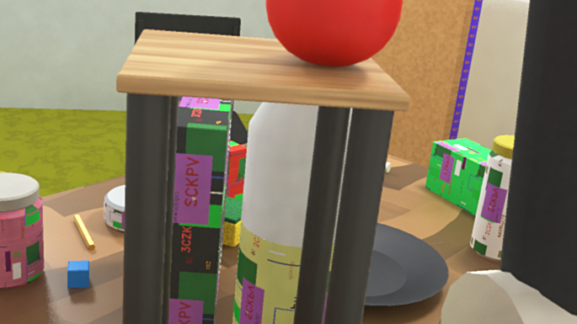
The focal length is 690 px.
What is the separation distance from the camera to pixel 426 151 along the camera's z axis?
2.15 metres

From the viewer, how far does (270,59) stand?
342 mm

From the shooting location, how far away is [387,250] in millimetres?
846

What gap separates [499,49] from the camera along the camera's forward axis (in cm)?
235.5

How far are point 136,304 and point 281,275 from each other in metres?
0.20

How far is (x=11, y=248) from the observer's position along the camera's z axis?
26.51 inches

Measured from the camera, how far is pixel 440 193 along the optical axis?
3.441 feet

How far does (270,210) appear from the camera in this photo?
500 mm

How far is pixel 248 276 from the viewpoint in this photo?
0.53 m

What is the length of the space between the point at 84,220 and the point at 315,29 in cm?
62.2

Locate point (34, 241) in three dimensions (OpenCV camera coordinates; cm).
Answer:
(-25.7, 8.0, 69.1)

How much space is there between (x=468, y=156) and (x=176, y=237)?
54.0 centimetres

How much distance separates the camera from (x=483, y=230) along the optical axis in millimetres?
855

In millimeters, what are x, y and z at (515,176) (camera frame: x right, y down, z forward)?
(145, 9, 441)

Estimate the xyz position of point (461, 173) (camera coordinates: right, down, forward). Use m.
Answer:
(0.252, 0.017, 1.008)

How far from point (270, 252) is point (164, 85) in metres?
0.25
